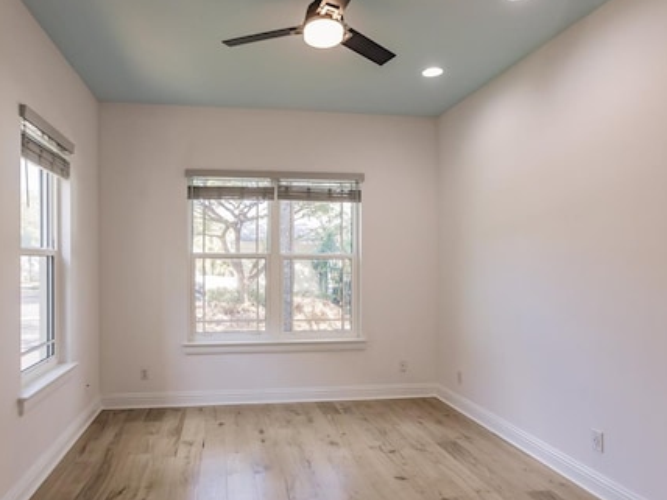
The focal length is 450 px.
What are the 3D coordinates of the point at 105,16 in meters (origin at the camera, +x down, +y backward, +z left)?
(-1.37, -2.62, 1.35)

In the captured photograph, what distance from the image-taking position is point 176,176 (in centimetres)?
414

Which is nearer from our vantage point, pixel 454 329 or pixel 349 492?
pixel 349 492

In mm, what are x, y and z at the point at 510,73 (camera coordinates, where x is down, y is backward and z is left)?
(-1314, -3635, -1306)

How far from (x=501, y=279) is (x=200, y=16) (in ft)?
9.34

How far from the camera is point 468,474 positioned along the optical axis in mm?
2934

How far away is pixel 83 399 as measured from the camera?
3.44 m

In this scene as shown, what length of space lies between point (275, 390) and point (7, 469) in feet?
7.97

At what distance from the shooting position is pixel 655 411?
2.41 meters

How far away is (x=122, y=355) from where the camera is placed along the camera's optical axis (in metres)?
3.96

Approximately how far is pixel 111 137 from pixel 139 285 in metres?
1.38

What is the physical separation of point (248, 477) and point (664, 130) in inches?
116

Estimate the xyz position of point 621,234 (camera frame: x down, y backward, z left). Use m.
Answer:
(-0.08, -2.66, -1.55)

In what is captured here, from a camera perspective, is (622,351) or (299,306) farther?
(299,306)

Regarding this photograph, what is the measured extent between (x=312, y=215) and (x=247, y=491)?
2.69 meters

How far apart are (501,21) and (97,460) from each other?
3820 millimetres

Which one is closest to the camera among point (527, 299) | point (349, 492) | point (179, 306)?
point (349, 492)

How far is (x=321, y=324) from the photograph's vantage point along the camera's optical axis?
455cm

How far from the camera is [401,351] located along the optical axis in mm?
4621

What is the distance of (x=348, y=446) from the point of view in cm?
330

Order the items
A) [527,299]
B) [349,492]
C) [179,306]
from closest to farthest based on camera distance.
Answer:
[349,492] < [527,299] < [179,306]

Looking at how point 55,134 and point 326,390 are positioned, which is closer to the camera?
point 55,134

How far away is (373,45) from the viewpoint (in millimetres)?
2549
